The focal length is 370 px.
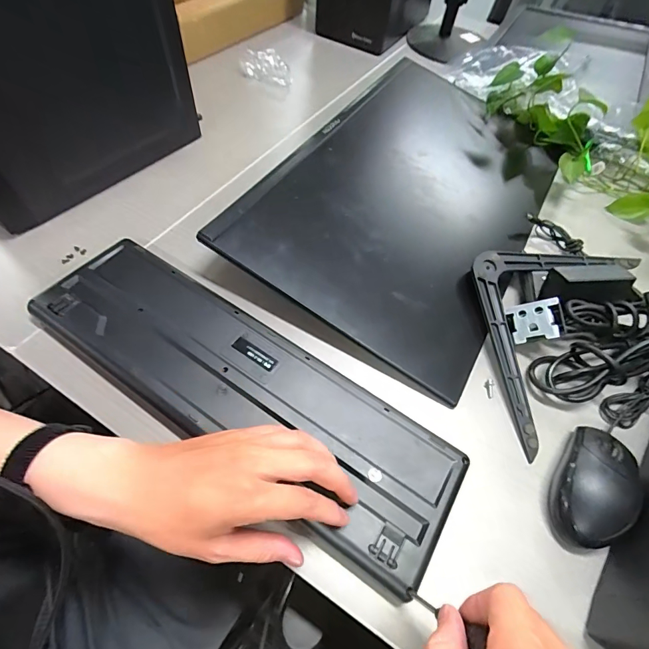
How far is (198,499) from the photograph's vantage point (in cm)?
23.8

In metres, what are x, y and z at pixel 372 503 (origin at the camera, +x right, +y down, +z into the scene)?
(0.039, 0.145, 0.302)

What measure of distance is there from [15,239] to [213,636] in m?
0.515

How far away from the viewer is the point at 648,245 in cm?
53.5

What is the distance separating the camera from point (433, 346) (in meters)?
0.406

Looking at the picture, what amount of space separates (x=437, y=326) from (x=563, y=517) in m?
0.208

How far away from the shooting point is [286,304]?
401 millimetres

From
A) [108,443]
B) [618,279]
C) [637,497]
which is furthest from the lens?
[618,279]

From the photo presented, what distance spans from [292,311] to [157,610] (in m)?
0.363

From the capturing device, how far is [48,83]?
506 mm

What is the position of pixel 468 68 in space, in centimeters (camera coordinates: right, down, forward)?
(25.9, -46.1, 66.9)

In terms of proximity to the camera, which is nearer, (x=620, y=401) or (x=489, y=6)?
(x=620, y=401)

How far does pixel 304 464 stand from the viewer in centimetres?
26.4

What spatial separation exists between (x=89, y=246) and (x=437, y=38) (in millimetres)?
854

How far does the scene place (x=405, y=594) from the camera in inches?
10.82

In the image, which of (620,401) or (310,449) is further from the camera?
(620,401)

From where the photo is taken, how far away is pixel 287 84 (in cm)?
66.0

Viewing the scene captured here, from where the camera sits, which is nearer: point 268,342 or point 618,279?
point 268,342

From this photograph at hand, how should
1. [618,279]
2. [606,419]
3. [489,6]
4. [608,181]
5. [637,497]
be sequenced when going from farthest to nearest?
1. [489,6]
2. [608,181]
3. [618,279]
4. [606,419]
5. [637,497]

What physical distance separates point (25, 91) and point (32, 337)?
37.9 cm

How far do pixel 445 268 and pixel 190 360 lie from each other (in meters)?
0.311

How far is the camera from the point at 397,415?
1.142ft

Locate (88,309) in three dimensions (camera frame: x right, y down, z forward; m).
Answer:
(-0.238, -0.015, 0.374)
